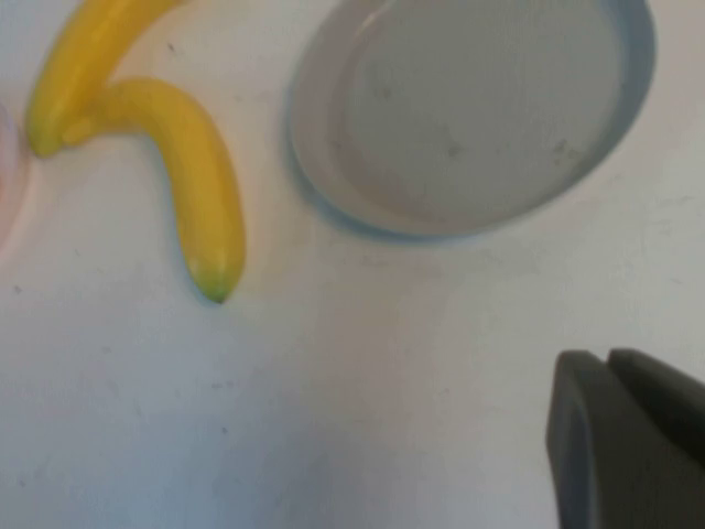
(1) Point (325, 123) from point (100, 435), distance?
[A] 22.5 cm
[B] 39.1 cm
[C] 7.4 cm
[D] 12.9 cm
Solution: A
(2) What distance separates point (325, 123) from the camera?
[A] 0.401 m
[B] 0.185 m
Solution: A
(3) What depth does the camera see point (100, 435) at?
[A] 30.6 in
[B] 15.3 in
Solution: B
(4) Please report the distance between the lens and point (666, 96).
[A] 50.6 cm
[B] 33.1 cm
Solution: B
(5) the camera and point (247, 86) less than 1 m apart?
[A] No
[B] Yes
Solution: B
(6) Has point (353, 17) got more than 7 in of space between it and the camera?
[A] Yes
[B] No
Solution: A
